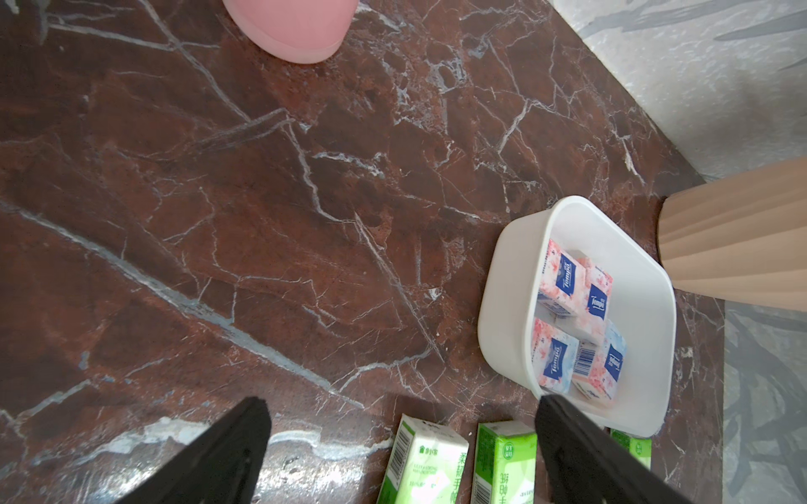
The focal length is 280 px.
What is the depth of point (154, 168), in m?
0.156
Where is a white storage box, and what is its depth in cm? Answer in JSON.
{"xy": [573, 223], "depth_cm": 27.5}
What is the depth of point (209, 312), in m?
0.165
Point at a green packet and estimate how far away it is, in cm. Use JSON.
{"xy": [430, 450], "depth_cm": 19.8}
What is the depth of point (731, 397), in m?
0.603
